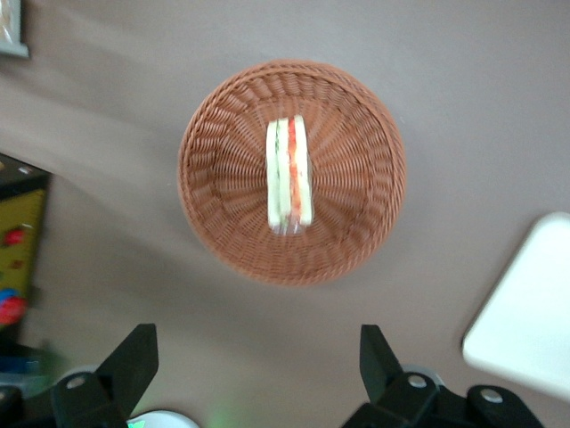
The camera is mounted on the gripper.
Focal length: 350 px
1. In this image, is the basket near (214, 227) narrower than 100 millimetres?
No
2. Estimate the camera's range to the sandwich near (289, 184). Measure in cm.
Close to 39.7 centimetres.
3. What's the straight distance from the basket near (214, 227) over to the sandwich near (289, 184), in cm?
Somewhere around 15.2 centimetres.
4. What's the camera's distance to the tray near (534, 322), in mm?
The depth is 550 millimetres.
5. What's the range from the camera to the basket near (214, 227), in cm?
About 49.3 centimetres from the camera.
